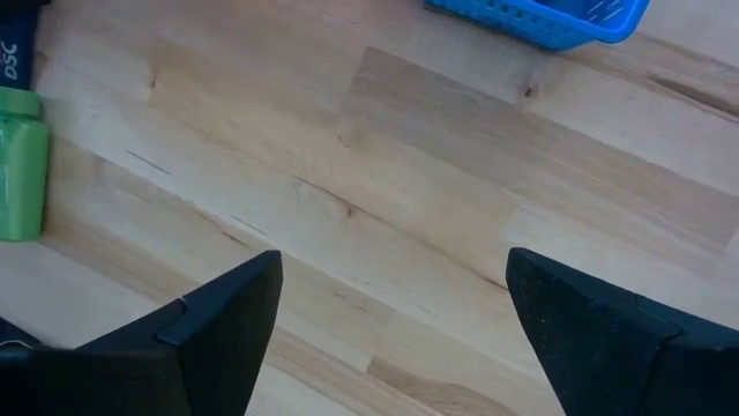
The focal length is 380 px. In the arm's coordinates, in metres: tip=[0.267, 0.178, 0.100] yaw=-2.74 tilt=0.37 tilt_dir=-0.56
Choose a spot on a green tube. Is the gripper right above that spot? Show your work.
Green tube: pixel (21, 162)
Where the gripper would land: (428, 229)
Offset right in the picture ~ -0.261 m
Offset up in the picture ~ 0.039 m
Picture right, in the arm's axes = (cos(yaw), sin(yaw)) = (cos(-2.74), sin(-2.74)) = (-0.920, -0.391)
Picture up, in the arm's axes = (-sin(yaw), cos(yaw)) = (0.391, -0.920)
Move = offset right * picture right + offset up * picture up = -0.261 * (-0.920, -0.391) + 0.039 * (0.391, -0.920) = (0.255, 0.066) m
New position = tip + move = (0.267, 0.178) + (0.255, 0.066) = (0.522, 0.244) m
Length of the move = sqrt(0.255**2 + 0.066**2) = 0.263 m
Lined up (within 0.02 m)? 0.263 >= 0.02, so no
